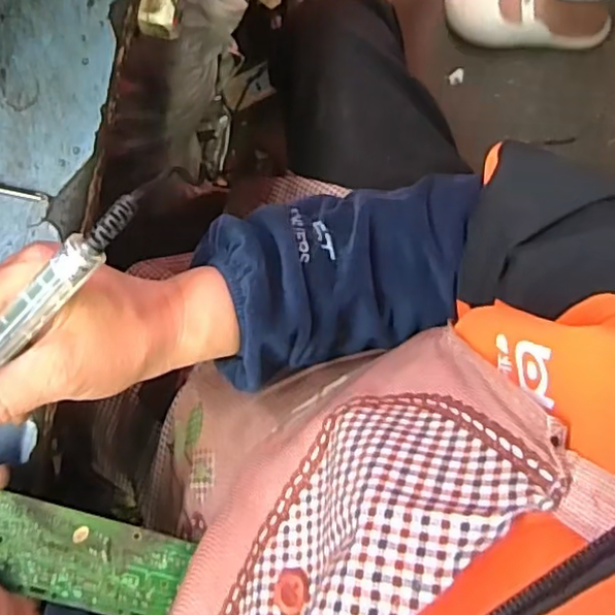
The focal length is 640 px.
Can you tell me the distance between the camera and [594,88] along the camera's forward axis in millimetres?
1174

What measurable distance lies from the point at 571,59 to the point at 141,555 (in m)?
1.123

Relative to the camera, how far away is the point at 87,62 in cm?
37.0

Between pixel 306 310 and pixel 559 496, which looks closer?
pixel 559 496

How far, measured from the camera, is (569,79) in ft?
3.835

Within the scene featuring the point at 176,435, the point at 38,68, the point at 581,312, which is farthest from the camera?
the point at 176,435

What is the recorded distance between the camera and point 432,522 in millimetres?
243

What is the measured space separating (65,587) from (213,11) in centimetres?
75.4

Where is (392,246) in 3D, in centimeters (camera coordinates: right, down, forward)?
(4.8, -3.8, 38.3)

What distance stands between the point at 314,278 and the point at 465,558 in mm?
172

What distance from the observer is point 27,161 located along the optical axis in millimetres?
380

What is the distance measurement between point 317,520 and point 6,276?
0.185 meters

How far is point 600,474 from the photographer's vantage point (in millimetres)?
225

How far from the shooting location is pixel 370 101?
24.62 inches

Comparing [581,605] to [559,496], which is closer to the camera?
[581,605]

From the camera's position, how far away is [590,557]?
185mm

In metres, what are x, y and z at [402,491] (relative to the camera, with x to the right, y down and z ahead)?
(0.032, 0.064, 0.257)

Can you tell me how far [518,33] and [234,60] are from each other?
49.1cm

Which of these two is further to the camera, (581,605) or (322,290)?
(322,290)

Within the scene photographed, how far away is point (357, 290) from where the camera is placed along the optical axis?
376 millimetres

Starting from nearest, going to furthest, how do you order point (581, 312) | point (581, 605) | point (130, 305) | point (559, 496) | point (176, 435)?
1. point (581, 605)
2. point (559, 496)
3. point (581, 312)
4. point (130, 305)
5. point (176, 435)

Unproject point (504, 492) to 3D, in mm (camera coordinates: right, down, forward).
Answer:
(64, 59, 243)

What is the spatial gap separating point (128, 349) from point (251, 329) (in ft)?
0.218
